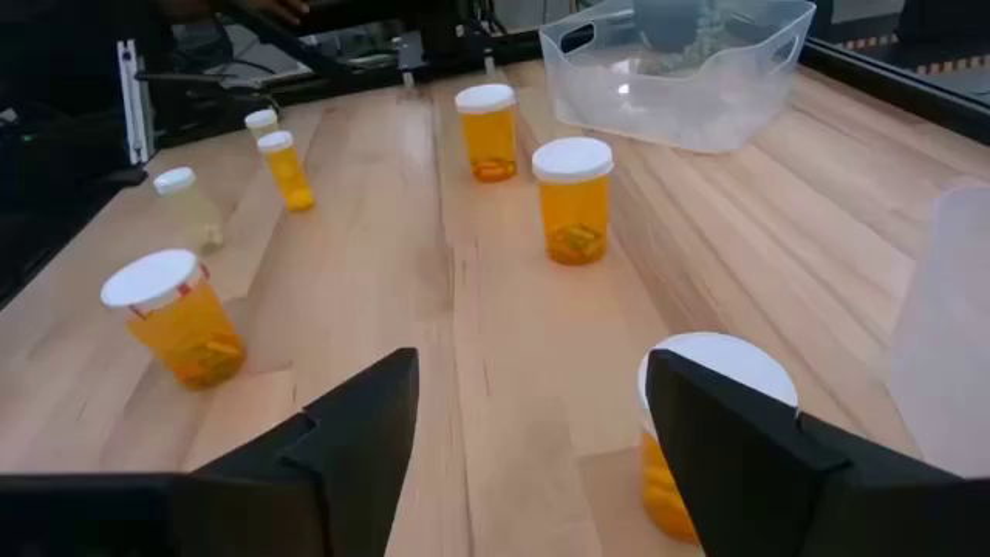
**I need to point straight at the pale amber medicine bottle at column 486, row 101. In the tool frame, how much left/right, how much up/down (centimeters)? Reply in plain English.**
Aligning the claw with the pale amber medicine bottle at column 486, row 101 in the end effector's frame takes 1.6 cm to the left and 5.2 cm up.

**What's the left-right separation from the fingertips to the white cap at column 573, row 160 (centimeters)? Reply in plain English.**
With respect to the gripper tips, the lateral displacement of the white cap at column 573, row 160 is 3.4 cm to the right.

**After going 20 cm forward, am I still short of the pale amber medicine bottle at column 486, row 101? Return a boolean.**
true

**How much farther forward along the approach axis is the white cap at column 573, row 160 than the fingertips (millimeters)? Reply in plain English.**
In the pointing direction, the distance still to close between the jaws and the white cap at column 573, row 160 is 190 mm.

